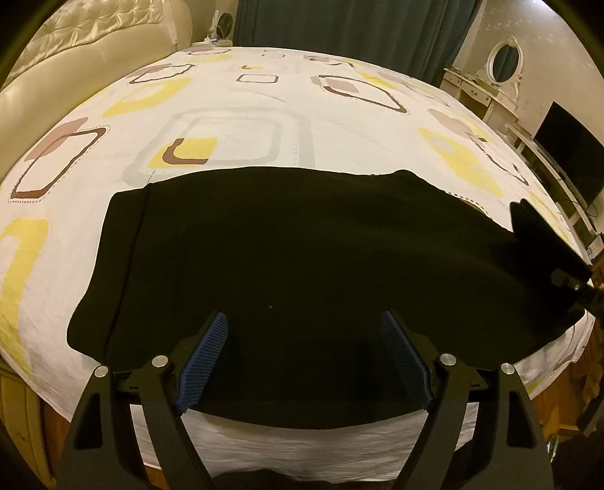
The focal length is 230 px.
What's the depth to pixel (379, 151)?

The distance between the lens and pixel (379, 151) is 318 mm.

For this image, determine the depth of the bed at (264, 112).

Looking through the camera, the bed at (264, 112) is about 343 mm away.

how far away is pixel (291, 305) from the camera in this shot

The distance from the camera to pixel (291, 305) is 144 mm.

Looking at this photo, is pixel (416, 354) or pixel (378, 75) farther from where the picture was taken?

Between pixel (416, 354) and pixel (378, 75), the one lying at greater depth is pixel (378, 75).

